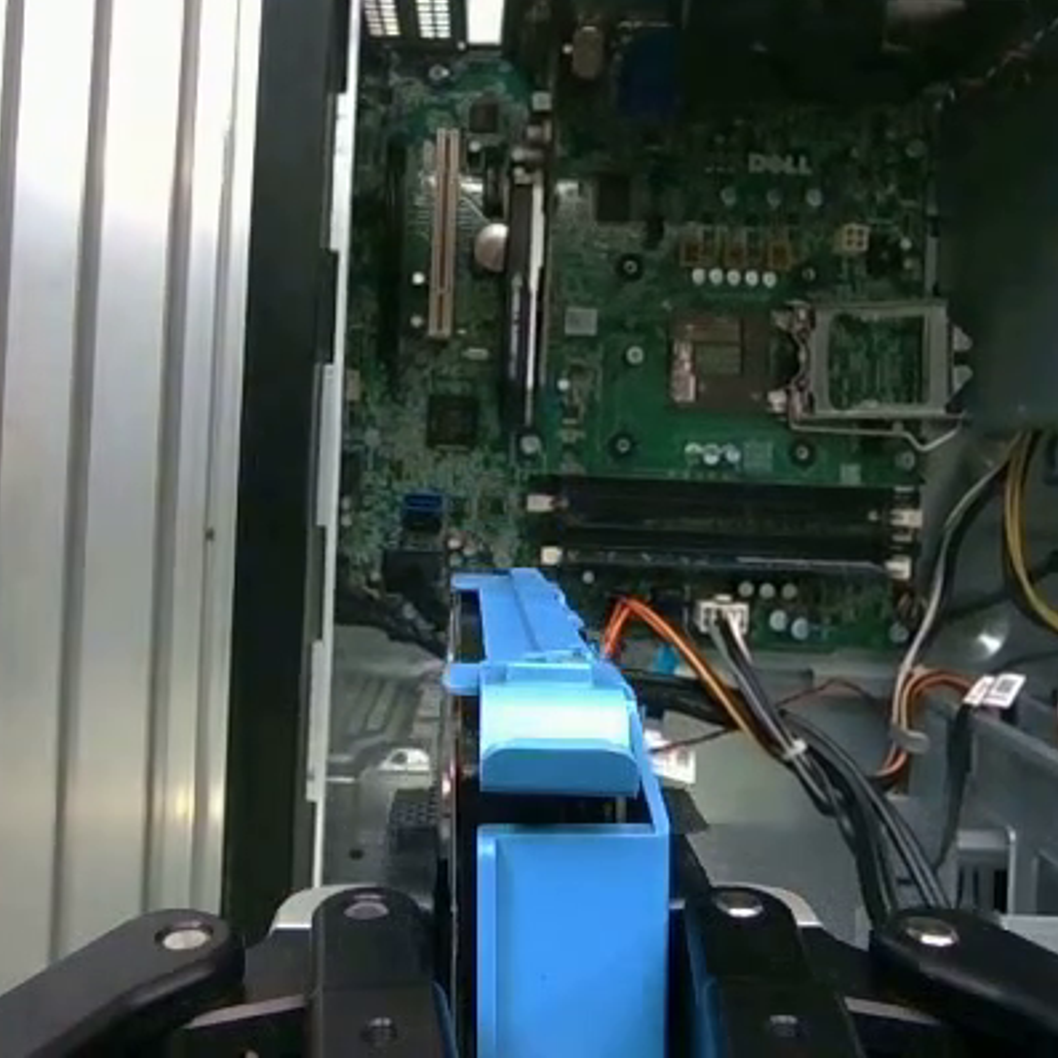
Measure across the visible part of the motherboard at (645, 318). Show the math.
Physical size: about 19.8 cm
Endpoints: (615, 597), (667, 123)
Apparent size = sqrt((667 - 615)^2 + (597 - 123)^2) = 477 px
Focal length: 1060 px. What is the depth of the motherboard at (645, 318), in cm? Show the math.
Depth = focal length * physical size / apparent size = 1060 * 19.8 / 477 = 44.0 cm
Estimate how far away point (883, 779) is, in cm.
40.4
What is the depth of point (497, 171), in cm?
43.7
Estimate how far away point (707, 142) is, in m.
0.442
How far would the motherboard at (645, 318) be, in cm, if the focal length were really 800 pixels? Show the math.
Depth = focal length * physical size / apparent size = 800 * 19.8 / 477 = 33.2 cm
